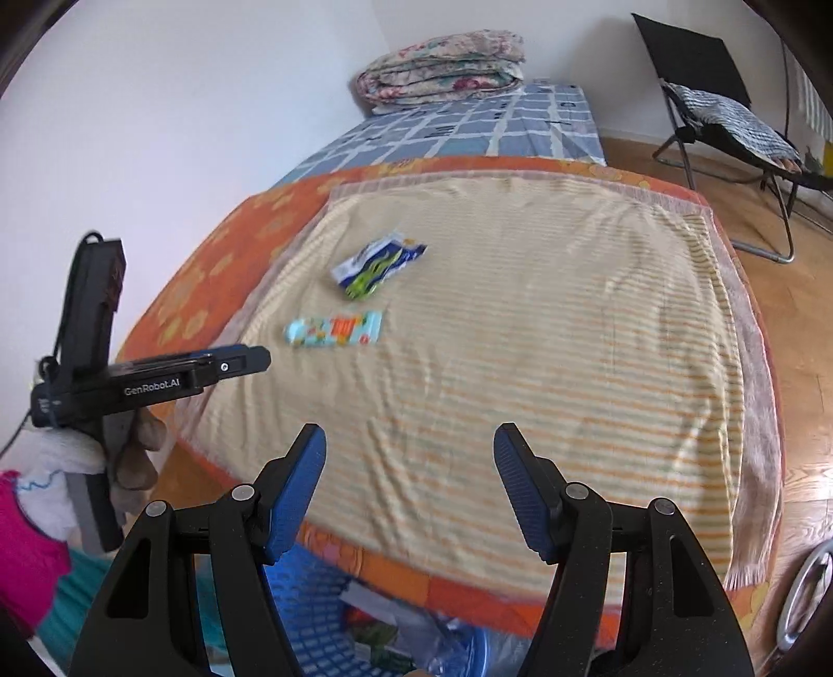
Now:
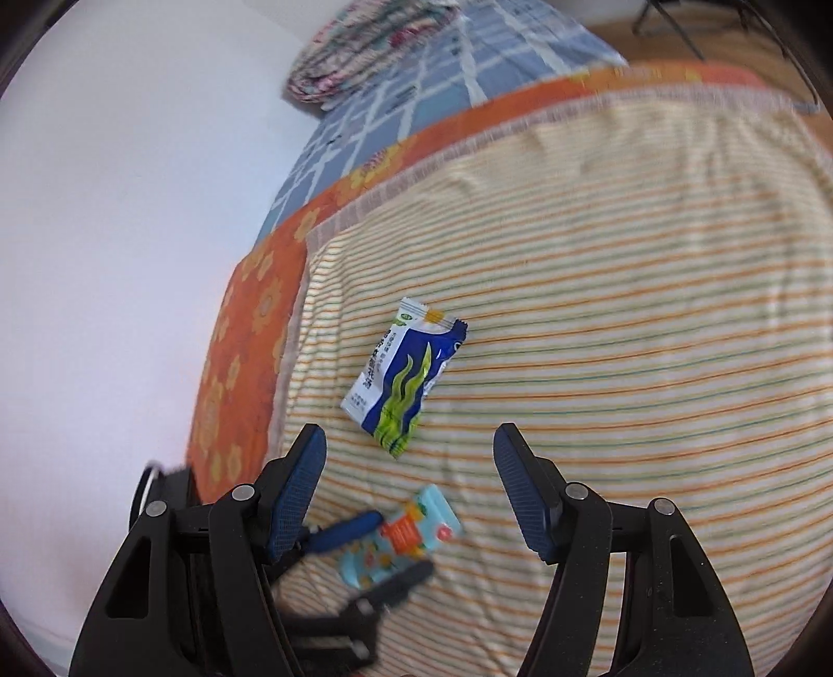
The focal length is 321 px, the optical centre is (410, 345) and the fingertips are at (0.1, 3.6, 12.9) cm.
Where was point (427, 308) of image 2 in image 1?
[406, 237]
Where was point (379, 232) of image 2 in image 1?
[390, 200]
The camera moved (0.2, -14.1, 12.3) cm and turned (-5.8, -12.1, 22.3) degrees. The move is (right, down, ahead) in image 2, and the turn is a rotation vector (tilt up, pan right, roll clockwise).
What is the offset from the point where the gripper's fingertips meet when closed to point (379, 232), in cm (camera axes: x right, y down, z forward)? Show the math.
Same point in image 1: (390, 200)
Lens distortion: too large to triangulate
Depth ≈ 31.9 cm
Right of the camera ≈ -3.2 cm
Down from the camera ≈ -11.8 cm
From the fingertips = (right, down, depth) - fingertips = (-3.2, -11.8, 31.9) - (0.1, 3.6, 12.9) = (-3.3, -15.4, 19.0) cm
Between the fingers? no
